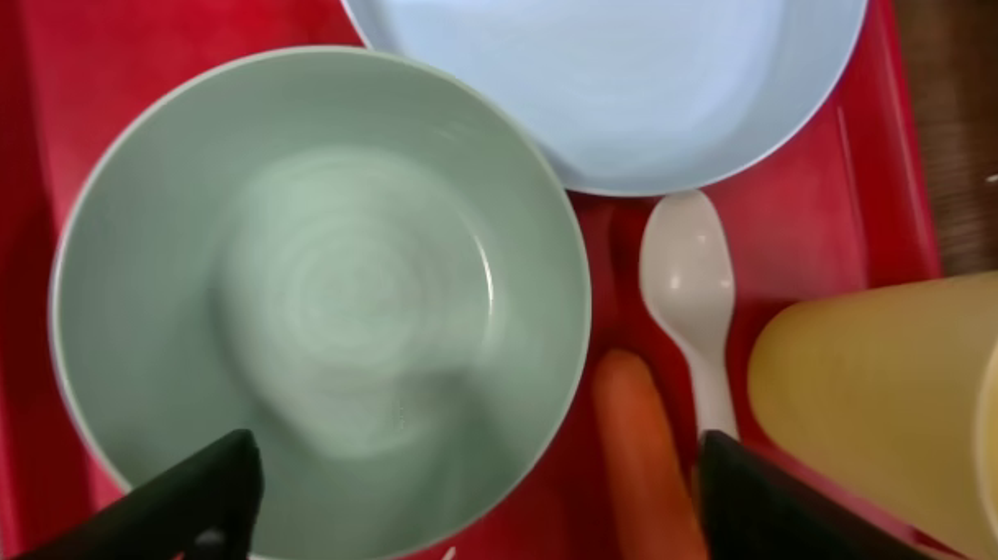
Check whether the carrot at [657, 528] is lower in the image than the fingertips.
Yes.
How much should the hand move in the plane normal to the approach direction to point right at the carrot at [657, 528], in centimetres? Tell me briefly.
You'd move 5.3 cm to the right and 6.7 cm down.
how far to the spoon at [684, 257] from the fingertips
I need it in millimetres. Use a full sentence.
Distance from the claw tips to the spoon at [684, 257] is estimated at 112 mm.
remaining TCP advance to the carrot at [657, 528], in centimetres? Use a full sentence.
In the pointing direction, the distance still to close between the jaws and the carrot at [657, 528] is 3.7 cm.
